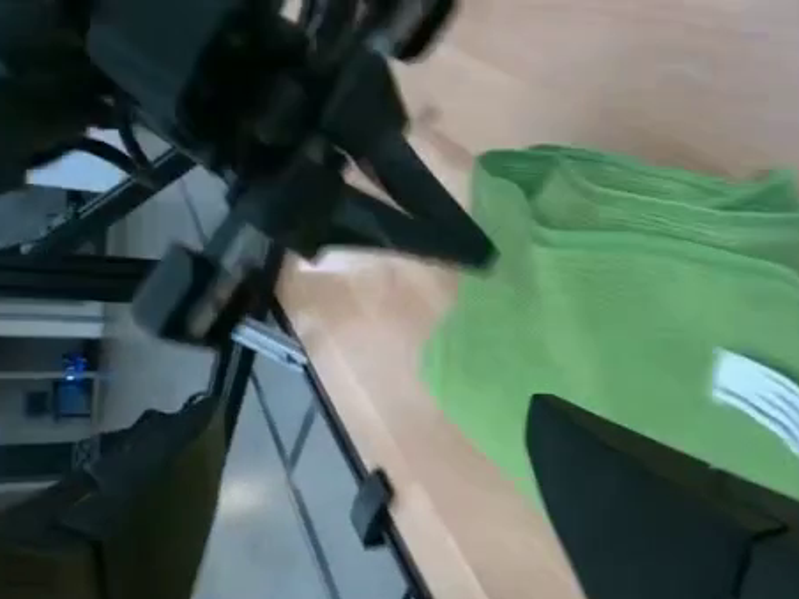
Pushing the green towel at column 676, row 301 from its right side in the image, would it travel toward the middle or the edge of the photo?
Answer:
the middle
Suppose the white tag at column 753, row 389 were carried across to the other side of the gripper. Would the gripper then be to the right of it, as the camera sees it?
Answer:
yes
